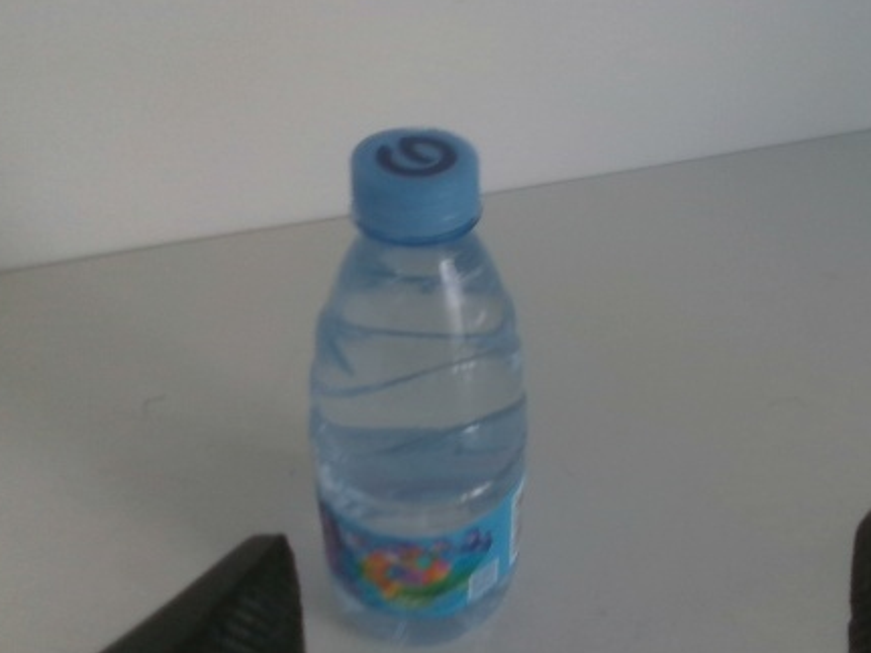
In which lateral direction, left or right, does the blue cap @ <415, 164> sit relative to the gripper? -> Easy: left.
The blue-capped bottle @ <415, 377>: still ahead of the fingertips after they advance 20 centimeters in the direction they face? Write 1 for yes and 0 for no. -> 0
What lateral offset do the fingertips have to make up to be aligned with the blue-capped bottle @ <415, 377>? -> Looks like 4.0 centimeters left.
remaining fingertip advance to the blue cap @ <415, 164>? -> Roughly 12.2 centimeters.
